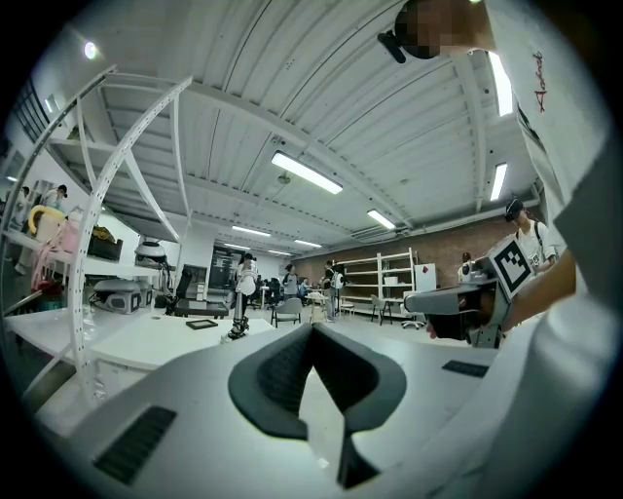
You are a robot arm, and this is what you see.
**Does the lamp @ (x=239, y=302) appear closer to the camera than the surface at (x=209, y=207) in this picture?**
Yes

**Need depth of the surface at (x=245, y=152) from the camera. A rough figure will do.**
Approximately 195 centimeters

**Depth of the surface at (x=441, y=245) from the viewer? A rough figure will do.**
Approximately 338 centimeters

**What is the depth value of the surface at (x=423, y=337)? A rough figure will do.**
Approximately 209 centimeters

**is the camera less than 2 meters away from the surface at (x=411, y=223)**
No

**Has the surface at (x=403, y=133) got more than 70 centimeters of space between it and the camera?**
Yes

